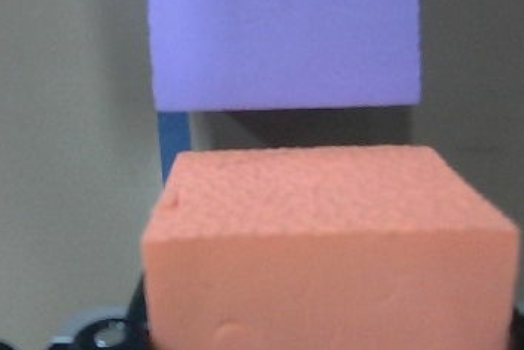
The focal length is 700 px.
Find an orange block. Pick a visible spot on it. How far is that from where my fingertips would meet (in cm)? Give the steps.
Where the fingertips would meet: at (311, 268), depth ≈ 15.9 cm
Orange block: at (329, 286), depth ≈ 10.5 cm
Forward = object depth - fingertip depth = 10.5 - 15.9 = -5.4 cm
Right of the fingertips ≈ -0.1 cm
Down from the fingertips ≈ -1.0 cm
Distance = √(forward² + right² + down²) = √((-5.4)² + (-0.1)² + (-1.0)²) = 5.5 cm
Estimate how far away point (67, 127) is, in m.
0.223
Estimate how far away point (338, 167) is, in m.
0.137
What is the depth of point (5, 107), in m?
0.223
